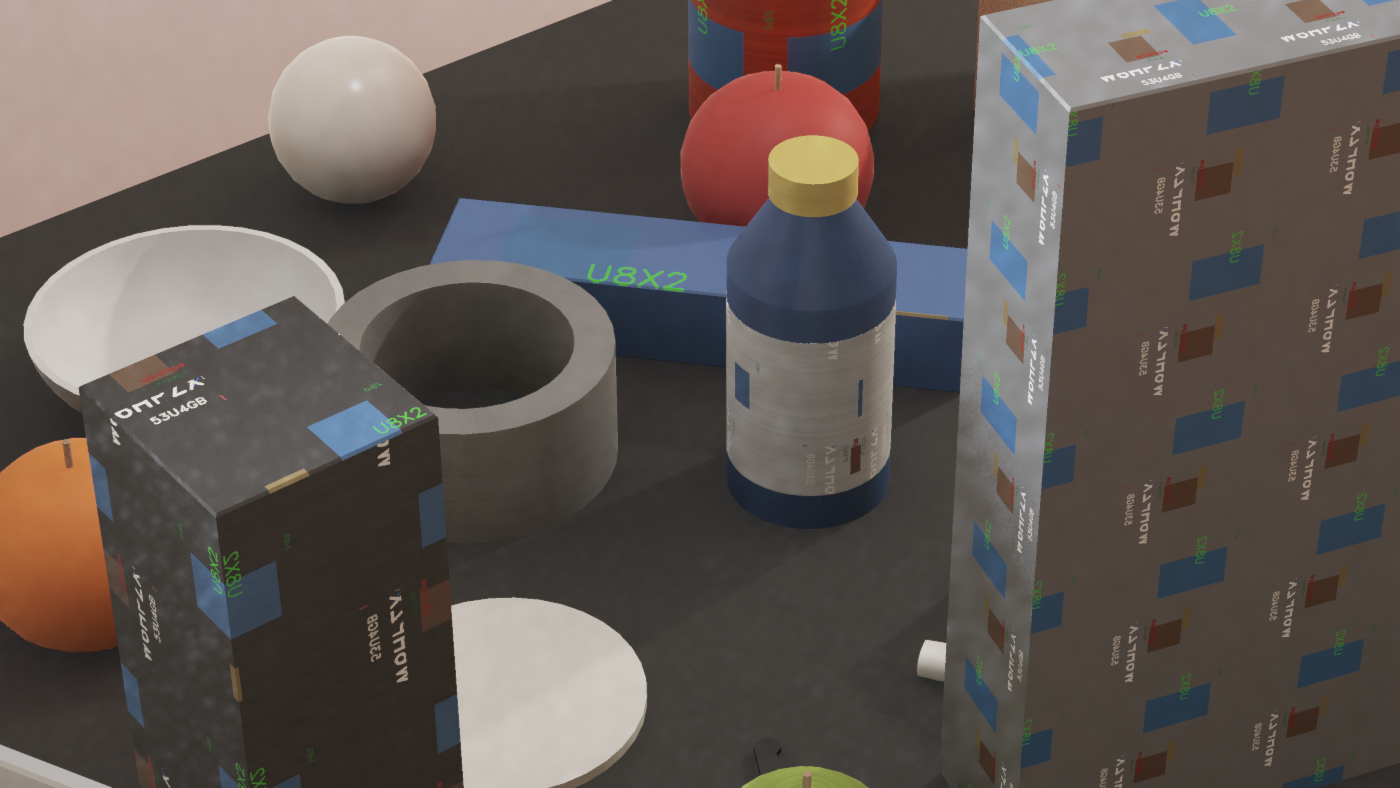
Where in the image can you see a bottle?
[810,345]

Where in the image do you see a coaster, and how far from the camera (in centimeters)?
(542, 694), 104.4 centimeters

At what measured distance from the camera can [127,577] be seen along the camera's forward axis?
2.894 ft

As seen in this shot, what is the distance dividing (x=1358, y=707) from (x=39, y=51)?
2.617 feet

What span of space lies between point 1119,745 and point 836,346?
7.17 inches

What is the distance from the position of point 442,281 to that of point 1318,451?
0.36 meters

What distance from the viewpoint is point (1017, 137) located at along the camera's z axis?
84.7cm

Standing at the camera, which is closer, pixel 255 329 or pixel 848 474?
pixel 255 329

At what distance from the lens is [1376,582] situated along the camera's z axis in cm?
96.5

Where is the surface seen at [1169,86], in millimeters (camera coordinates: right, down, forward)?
(121, -79, 822)

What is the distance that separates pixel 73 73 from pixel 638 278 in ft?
1.58

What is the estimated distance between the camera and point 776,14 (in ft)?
4.12

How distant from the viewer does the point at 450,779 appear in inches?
36.21

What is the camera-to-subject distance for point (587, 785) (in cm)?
101.5

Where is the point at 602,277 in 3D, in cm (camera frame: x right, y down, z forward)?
(-3.6, -4.3, 118.3)

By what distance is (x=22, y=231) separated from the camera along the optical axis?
1.27m

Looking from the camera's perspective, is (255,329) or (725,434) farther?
(725,434)

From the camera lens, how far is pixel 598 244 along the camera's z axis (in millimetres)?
1200

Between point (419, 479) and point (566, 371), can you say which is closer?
point (419, 479)
